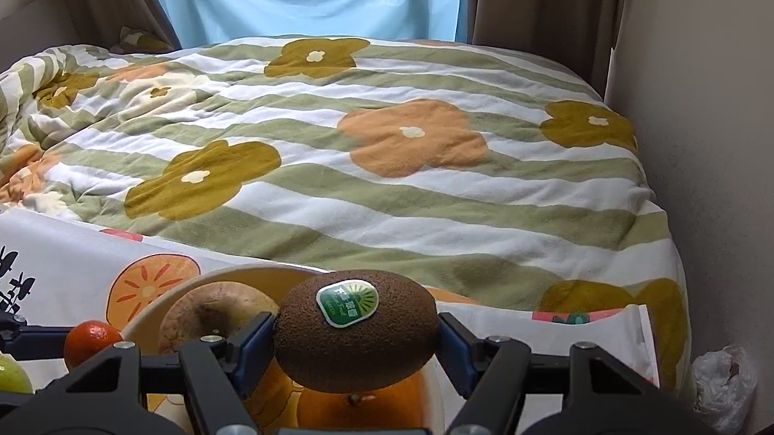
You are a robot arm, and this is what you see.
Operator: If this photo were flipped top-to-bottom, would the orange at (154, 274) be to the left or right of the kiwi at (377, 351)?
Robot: left
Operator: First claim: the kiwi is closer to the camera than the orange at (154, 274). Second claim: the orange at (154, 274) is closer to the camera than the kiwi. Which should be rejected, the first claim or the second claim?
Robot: the second claim
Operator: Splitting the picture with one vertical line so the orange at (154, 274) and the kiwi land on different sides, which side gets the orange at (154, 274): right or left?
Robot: left
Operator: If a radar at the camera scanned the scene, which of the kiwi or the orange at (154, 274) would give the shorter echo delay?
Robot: the kiwi
